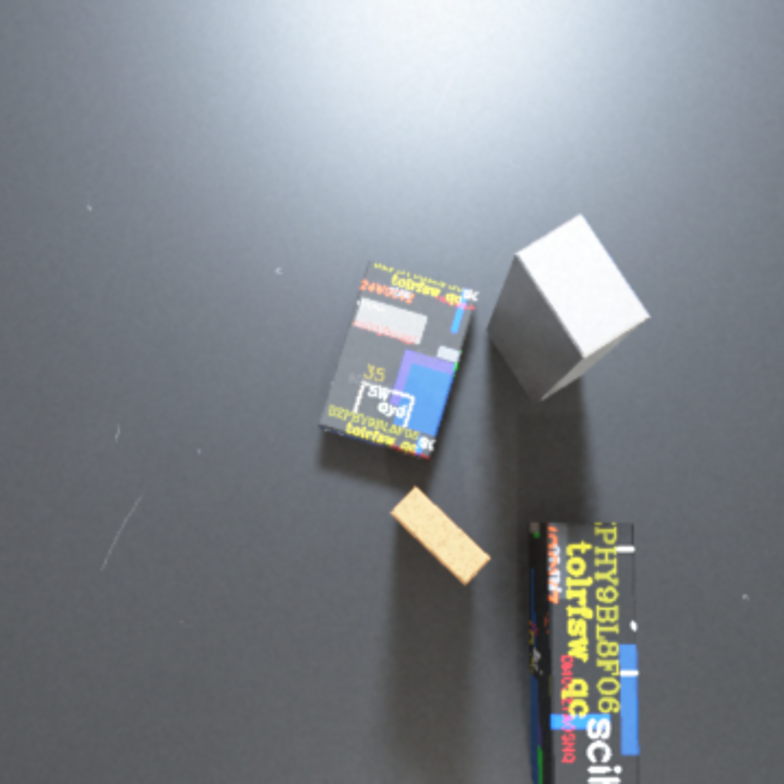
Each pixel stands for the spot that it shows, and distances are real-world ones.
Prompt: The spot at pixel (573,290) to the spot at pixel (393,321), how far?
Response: 11.3 cm

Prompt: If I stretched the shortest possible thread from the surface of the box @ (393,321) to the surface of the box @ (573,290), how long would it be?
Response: 0.7 cm

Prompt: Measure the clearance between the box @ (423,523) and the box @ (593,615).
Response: 2.0 cm

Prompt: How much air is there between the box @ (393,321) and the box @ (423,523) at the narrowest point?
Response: 1.3 cm

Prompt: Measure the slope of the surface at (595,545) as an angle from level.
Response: 0 degrees

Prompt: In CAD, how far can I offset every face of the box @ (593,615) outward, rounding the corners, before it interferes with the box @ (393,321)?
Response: 4.4 cm

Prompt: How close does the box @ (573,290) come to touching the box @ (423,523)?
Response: 5.5 cm

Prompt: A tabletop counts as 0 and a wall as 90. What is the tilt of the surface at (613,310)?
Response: 0 degrees

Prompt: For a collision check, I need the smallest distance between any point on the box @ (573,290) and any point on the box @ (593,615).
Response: 4.4 cm

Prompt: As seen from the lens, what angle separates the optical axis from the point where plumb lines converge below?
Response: 7 degrees

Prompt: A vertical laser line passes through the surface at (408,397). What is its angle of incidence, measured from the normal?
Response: 0 degrees

